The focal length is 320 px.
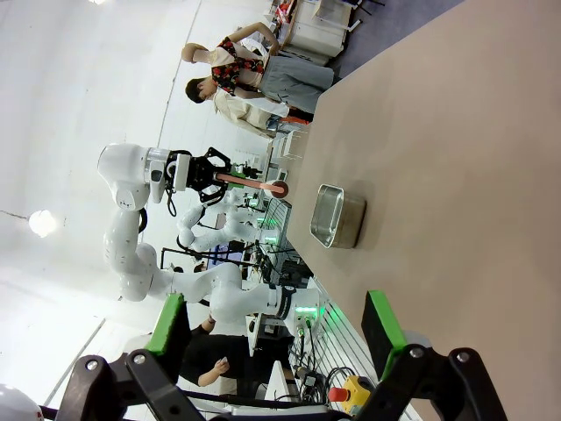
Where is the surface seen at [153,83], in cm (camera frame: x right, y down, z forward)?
(-192.0, -198.2, 420.6)

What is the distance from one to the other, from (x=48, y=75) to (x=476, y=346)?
5.471 m

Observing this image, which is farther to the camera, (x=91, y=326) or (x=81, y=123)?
(x=81, y=123)

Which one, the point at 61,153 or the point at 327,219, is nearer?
the point at 327,219

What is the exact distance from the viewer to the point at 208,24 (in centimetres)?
433.4

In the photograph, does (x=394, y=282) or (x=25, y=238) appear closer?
(x=394, y=282)

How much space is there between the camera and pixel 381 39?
3.153 metres

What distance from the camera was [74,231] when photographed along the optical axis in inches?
164.69

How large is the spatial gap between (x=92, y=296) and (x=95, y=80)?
124.05 inches

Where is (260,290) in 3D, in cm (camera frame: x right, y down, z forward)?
(-7.6, 26.7, 111.1)

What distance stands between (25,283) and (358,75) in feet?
15.472

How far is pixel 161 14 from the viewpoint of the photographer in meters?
3.996

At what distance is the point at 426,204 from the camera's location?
0.431m

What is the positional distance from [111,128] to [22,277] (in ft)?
8.477

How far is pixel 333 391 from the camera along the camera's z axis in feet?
2.167

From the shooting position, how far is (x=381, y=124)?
62.9 centimetres

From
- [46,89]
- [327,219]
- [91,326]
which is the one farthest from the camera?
[46,89]

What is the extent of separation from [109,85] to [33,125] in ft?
4.492

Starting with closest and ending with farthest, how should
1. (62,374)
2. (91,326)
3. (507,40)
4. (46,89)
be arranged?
(507,40)
(62,374)
(91,326)
(46,89)

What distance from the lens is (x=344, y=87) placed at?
916 millimetres

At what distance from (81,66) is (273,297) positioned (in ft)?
15.504

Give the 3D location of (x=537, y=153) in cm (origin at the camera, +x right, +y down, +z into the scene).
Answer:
(26.1, -6.4, 24.4)

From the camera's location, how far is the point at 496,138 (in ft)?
1.007
